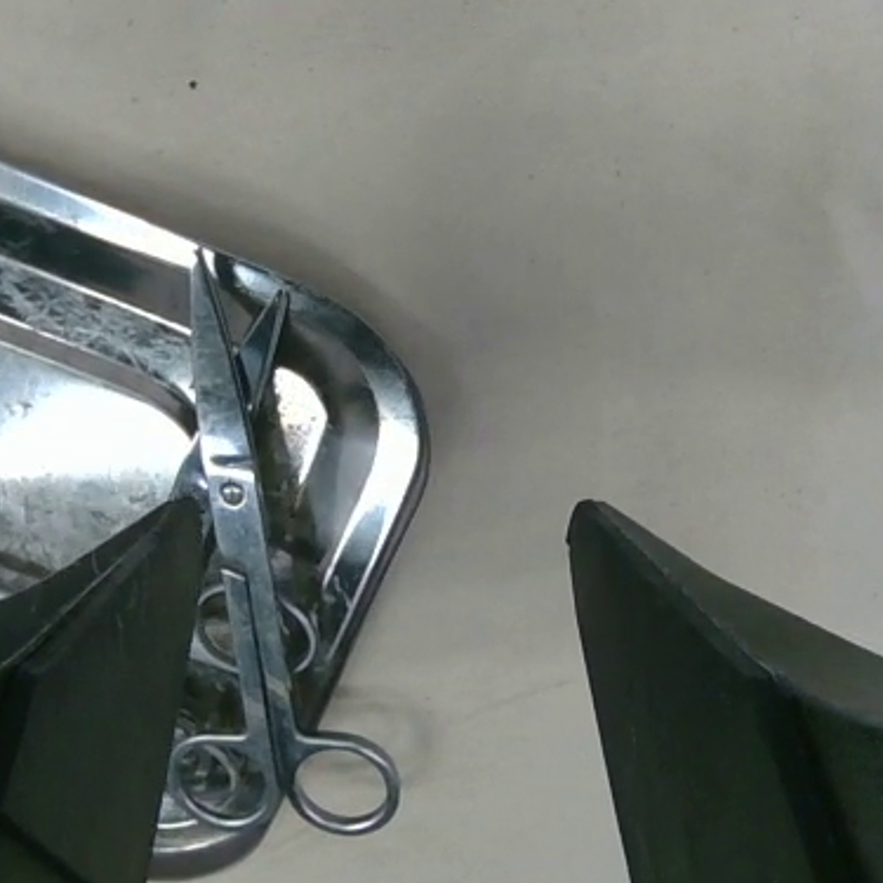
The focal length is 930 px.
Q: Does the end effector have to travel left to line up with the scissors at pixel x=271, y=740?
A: yep
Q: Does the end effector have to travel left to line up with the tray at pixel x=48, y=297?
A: yep
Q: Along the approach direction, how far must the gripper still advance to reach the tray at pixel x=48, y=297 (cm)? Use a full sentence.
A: Projected onto the approach axis, the distance from the fingertips to the tray at pixel x=48, y=297 comes to 5.3 cm.
